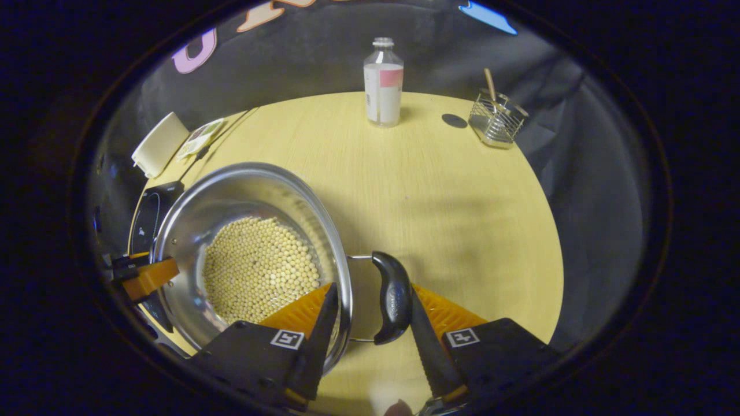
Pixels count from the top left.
Of the pair the spot at pixel (337, 181) and the spot at pixel (470, 231), the one farther out is the spot at pixel (337, 181).
The spot at pixel (527, 248) sits 20.2 cm from the camera.
The z-distance from the camera to the spot at pixel (420, 81) is 35.6 cm.
The spot at pixel (356, 197) has a depth from the camera of 24.6 cm.
